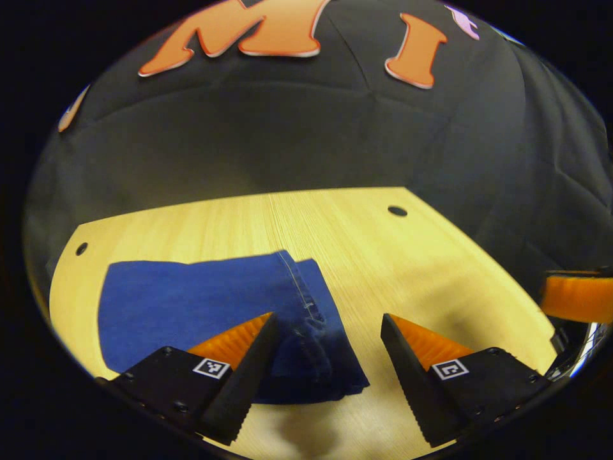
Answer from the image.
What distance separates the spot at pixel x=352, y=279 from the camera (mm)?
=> 313 millimetres
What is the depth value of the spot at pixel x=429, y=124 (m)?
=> 0.429 metres
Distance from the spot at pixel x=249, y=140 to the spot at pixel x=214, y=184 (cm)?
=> 15.2 centimetres
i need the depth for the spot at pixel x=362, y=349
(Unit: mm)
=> 209 millimetres
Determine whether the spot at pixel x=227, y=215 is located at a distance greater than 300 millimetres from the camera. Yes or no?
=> Yes
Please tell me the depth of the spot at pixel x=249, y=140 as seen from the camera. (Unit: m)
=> 0.399 metres
